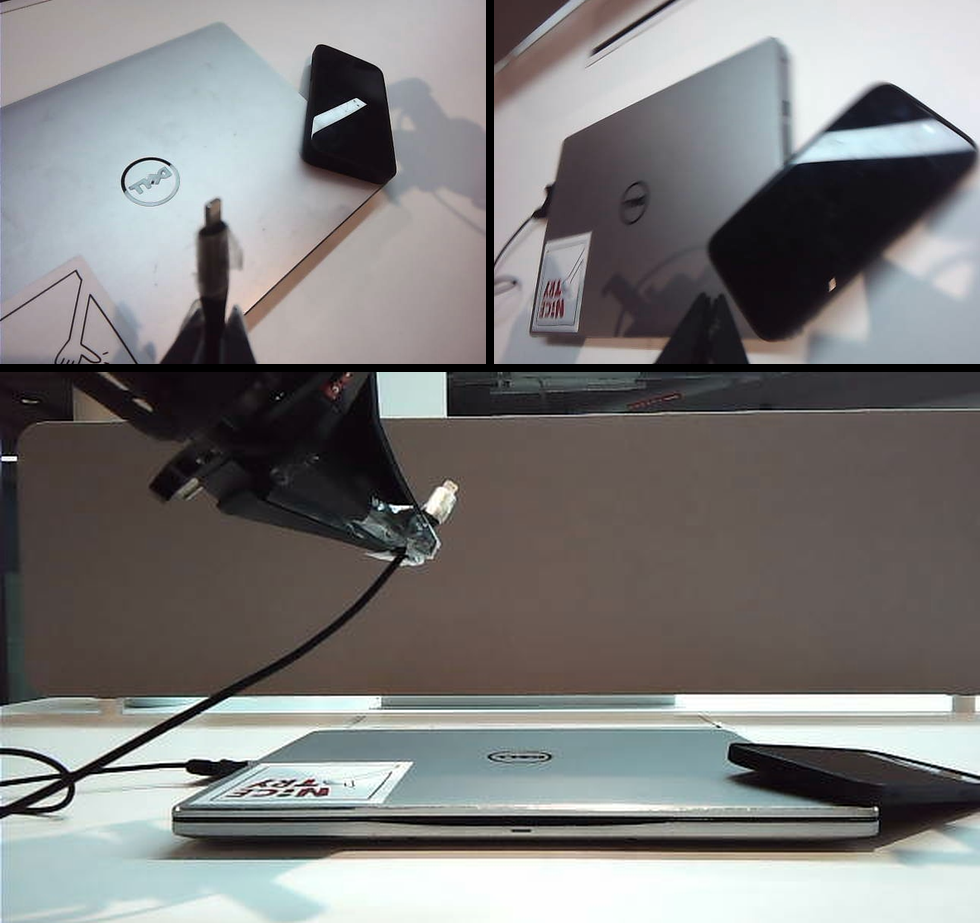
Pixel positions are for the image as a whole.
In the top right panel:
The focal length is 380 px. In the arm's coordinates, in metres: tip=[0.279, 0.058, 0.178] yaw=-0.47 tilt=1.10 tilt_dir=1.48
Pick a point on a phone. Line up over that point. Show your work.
Phone: at (842, 207)
Spot straight below the gripper: (897, 327)
Error right in the picture ≈ -0.014 m
Error up in the picture ≈ 0.063 m
Picture right, in the arm's axes = (cos(yaw), sin(yaw)) = (cos(-0.47), sin(-0.47)) = (0.892, -0.453)
Picture up, in the arm's axes = (-sin(yaw), cos(yaw)) = (0.453, 0.892)
Move = error right * picture right + error up * picture up = -0.014 * (0.892, -0.453) + 0.063 * (0.453, 0.892) = (0.016, 0.063) m
Target = tip + move = (0.279, 0.058) + (0.016, 0.063) = (0.295, 0.121) m
Distance to move = sqrt(0.016^2 + 0.063^2) = 0.065 m
Lined up already (within 0.02 m)? 0.065 >= 0.02, so no
